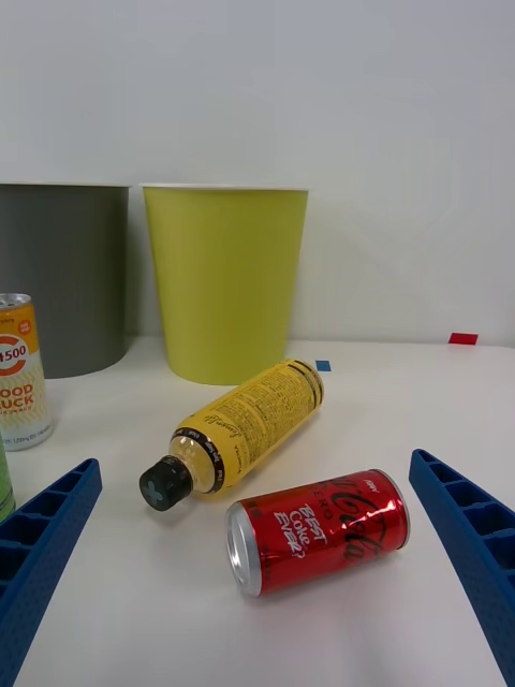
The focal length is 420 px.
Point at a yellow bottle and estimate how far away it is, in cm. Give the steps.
Position in the image: (245, 426)
Edges: (205, 406), (256, 466)
Size in pixels = sqrt((256 - 205)**2 + (466 - 406)**2) = 79 px
True size ~ 6.3 cm
Depth = focal length * true size / size in pixels = 420 * 6.3 / 79 = 33.5 cm
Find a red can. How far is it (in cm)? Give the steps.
Position in the image: (319, 530)
Edges: (228, 555), (403, 503)
Size in pixels = sqrt((403 - 228)**2 + (555 - 503)**2) = 183 px
True size ~ 11.5 cm
Depth = focal length * true size / size in pixels = 420 * 11.5 / 183 = 26.4 cm
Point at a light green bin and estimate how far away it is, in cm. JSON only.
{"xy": [225, 283], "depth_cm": 46.4}
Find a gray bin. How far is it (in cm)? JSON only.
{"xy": [59, 279], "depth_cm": 47.7}
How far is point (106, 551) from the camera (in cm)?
27.7
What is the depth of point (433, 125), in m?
0.56
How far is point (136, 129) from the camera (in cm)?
56.4
